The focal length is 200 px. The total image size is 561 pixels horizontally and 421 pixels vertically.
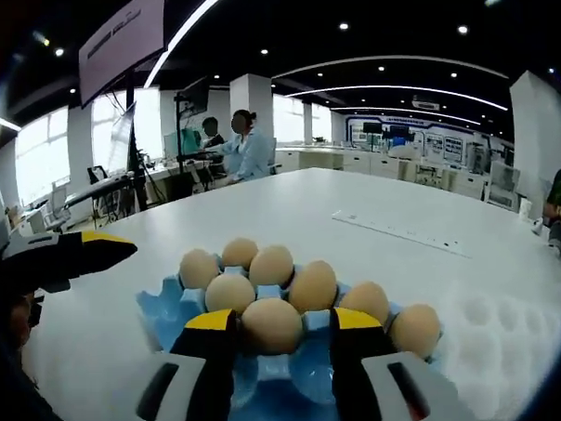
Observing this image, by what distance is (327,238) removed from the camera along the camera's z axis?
0.32 m

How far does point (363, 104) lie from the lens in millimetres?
5609

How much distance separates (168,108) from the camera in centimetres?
373.6

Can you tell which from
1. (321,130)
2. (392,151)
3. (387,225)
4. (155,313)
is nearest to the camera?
(155,313)

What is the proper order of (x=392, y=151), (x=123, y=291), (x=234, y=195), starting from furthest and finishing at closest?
(x=392, y=151)
(x=234, y=195)
(x=123, y=291)

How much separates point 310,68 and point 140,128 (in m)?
4.00

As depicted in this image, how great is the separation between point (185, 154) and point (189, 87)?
2.186ft

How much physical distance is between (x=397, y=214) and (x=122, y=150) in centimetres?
86.2

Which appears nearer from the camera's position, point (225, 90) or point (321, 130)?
point (225, 90)

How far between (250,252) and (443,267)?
27.2cm

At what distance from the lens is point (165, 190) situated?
2.09 metres

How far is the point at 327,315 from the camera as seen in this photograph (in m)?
0.12

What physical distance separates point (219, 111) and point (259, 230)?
5305 millimetres

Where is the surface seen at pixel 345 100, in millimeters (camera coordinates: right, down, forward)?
(2204, -3817, 5761)

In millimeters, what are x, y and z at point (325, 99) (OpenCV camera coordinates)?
(1510, -3778, 5791)

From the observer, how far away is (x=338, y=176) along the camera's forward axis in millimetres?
860

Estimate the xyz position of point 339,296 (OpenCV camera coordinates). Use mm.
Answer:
(48, 69, 142)

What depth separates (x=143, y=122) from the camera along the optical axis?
3269 millimetres

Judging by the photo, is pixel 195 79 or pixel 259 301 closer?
pixel 259 301

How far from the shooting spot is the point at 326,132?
6.02 metres

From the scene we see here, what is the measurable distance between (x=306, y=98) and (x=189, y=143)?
5383 mm

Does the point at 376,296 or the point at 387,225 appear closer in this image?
the point at 376,296

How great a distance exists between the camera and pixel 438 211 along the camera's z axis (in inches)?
16.41
